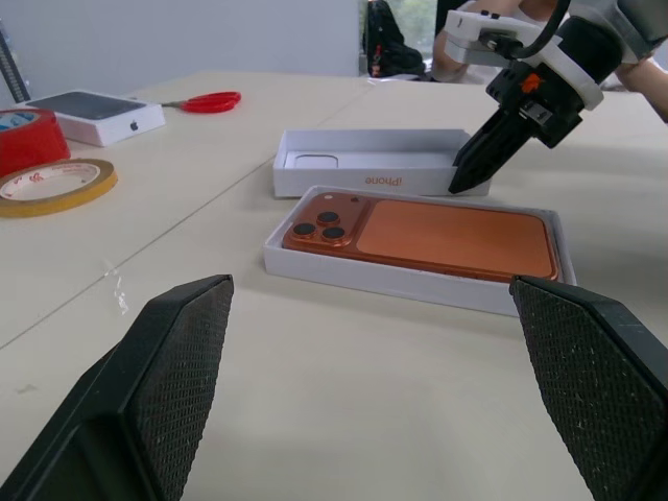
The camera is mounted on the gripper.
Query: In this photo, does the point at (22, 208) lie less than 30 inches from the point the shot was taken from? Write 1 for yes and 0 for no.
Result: 1
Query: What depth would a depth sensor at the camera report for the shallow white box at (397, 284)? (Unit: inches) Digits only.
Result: 9.2
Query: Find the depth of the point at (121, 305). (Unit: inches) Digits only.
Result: 9.3
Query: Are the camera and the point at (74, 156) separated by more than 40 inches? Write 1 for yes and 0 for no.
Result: 0
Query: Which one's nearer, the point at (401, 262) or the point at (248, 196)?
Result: point at (401, 262)
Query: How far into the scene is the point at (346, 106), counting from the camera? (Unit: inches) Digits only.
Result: 23.2
